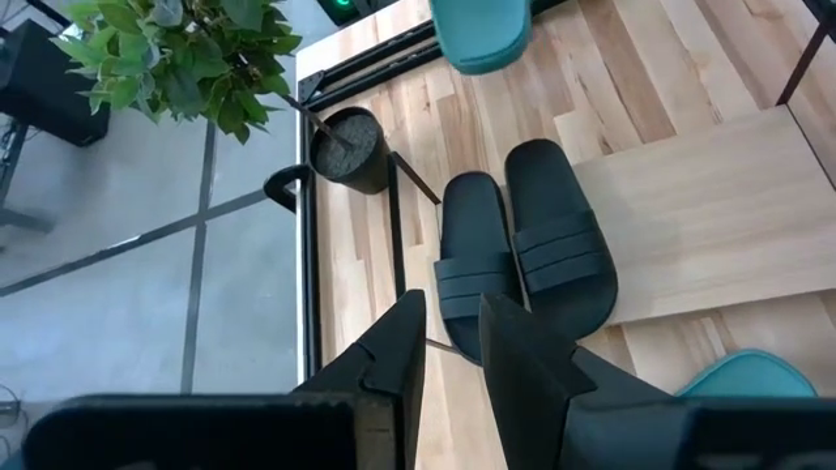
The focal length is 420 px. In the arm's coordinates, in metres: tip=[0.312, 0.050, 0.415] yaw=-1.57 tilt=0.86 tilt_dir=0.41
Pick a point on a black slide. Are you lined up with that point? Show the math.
Black slide: at (567, 268)
Spot straight below the gripper: (597, 397)
Offset right in the image ≈ -0.003 m
Offset up in the image ≈ 0.121 m
Image right, in the arm's axes = (cos(yaw), sin(yaw)) = (cos(-1.57), sin(-1.57)) = (0.001, -1.000)
Image up, in the arm's axes = (-sin(yaw), cos(yaw)) = (1.000, 0.001)
Move = offset right × image right + offset up × image up = -0.003 × (0.001, -1.000) + 0.121 × (1.000, 0.001) = (0.121, 0.003) m
Goal = tip + move = (0.312, 0.050) + (0.121, 0.003) = (0.433, 0.053) m
Distance to move = √(0.121² + 0.003²) = 0.121 m
Lined up (within 0.02 m)? 0.121 ≥ 0.02, so no
